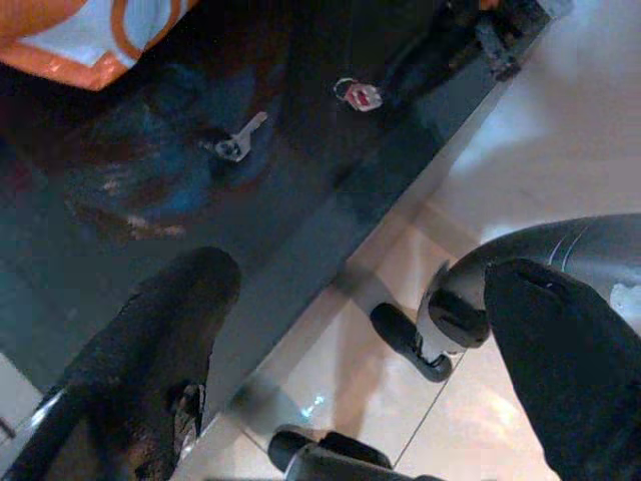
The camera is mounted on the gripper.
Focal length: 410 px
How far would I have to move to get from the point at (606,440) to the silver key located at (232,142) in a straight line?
It comes to 0.257 meters.
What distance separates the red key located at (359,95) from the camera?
It's roughly 0.299 meters from the lens.
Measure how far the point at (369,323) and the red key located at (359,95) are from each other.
About 0.602 meters apart.
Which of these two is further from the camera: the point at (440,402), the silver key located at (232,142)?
The point at (440,402) lies farther out.
